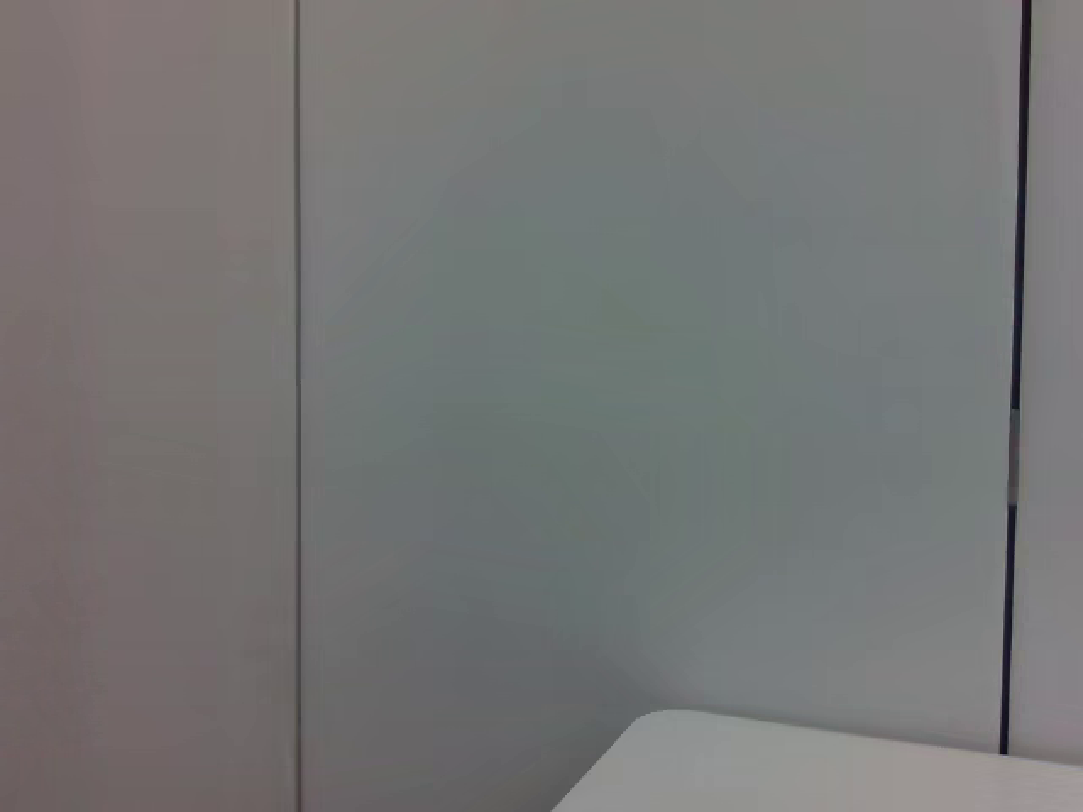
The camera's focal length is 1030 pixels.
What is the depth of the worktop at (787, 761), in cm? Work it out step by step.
Real size: about 22.0 cm
Edges: (598, 761), (1048, 761)
Size in pixels = 1048 - 598 = 450 px
Distance = focal length * real size / size in pixels = 1030 * 22.0 / 450 = 50.4 cm
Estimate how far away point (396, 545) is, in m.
0.62
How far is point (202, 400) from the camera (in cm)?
65.7
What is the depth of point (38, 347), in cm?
69.2
